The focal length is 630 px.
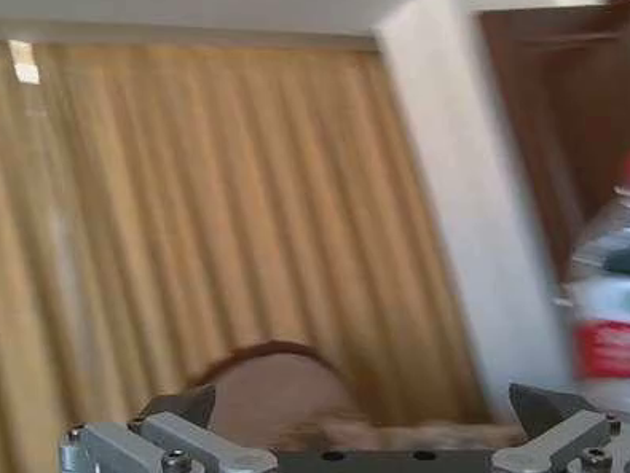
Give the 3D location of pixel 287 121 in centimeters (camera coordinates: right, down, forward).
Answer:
(-12.2, -52.4, 289.0)

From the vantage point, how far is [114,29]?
2.389m

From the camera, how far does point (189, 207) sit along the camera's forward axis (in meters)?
2.535

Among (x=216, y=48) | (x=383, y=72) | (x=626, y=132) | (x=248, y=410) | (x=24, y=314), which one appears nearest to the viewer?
(x=248, y=410)

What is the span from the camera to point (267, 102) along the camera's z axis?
2.860m

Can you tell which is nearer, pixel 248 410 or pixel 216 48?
pixel 248 410

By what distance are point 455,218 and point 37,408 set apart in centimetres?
167.1

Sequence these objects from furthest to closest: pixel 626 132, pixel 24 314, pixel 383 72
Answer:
pixel 383 72 > pixel 626 132 > pixel 24 314

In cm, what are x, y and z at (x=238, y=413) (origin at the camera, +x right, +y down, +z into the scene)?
(-21.5, 50.0, 176.3)

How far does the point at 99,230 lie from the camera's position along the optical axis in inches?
90.80

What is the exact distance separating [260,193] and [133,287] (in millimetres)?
693

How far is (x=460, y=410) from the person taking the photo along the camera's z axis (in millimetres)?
2935

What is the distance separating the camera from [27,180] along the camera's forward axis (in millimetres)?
2200

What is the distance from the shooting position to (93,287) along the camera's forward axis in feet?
7.293

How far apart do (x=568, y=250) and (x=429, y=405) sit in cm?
108.3

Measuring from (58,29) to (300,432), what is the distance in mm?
1691

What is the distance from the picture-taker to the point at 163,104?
8.511 feet

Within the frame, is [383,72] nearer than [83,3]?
No

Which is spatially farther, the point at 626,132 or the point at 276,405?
the point at 626,132

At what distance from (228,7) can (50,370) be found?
1422 mm

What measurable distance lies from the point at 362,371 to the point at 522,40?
1.495m

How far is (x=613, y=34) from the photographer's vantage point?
2460 millimetres

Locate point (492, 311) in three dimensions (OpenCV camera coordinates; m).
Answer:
(0.697, 0.296, 2.445)
